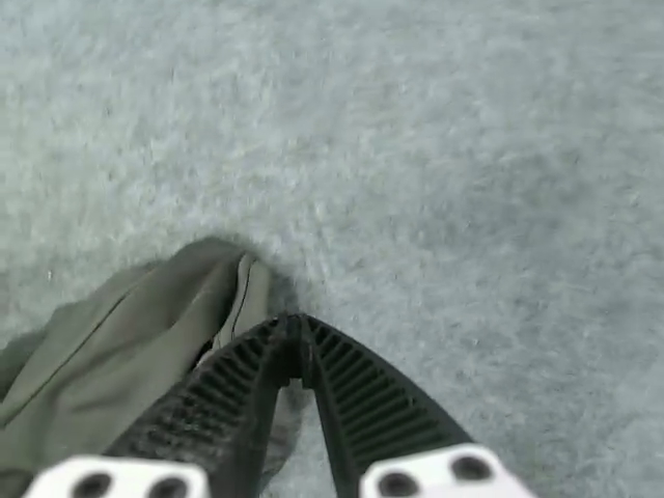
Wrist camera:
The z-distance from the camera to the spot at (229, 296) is 0.238 m.
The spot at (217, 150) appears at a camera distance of 0.287 m.
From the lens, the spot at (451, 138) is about 0.281 m away.
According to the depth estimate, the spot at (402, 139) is 0.282 m from the camera.
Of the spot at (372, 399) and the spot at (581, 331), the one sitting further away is the spot at (581, 331).
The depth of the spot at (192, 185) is 0.284 m.
